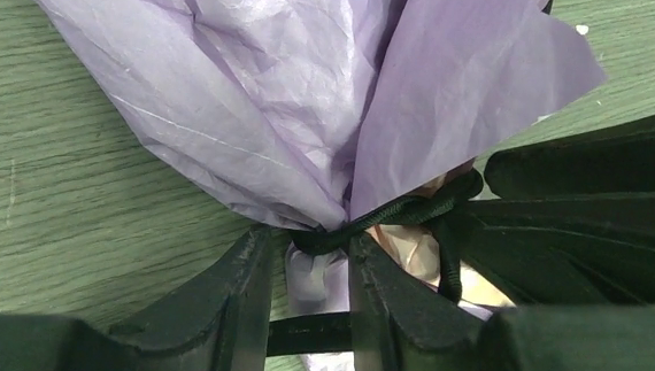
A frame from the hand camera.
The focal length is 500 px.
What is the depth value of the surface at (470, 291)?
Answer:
15.3 cm.
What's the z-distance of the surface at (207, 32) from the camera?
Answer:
11.7 cm.
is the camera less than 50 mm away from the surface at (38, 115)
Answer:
No.
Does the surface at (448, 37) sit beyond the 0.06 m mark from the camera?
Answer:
Yes.
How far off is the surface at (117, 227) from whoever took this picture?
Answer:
14.0 cm.
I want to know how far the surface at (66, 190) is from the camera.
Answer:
13.1 cm.
